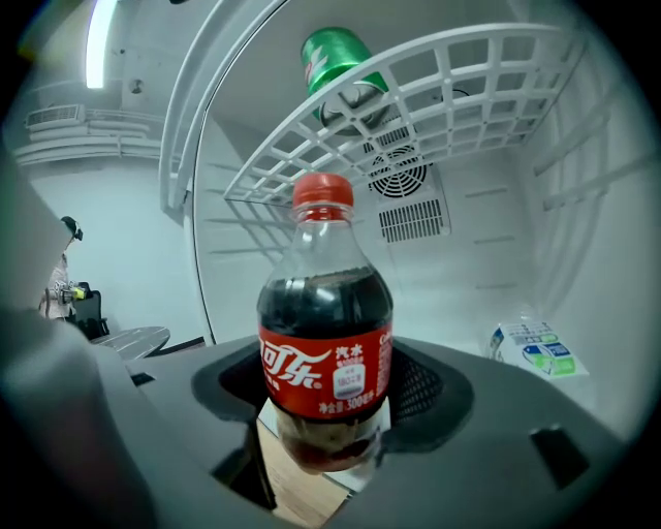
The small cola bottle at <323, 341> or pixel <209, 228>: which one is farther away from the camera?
pixel <209, 228>

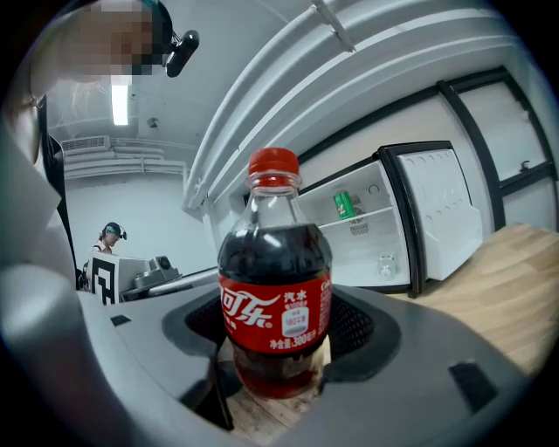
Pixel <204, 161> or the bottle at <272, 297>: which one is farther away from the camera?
pixel <204, 161>

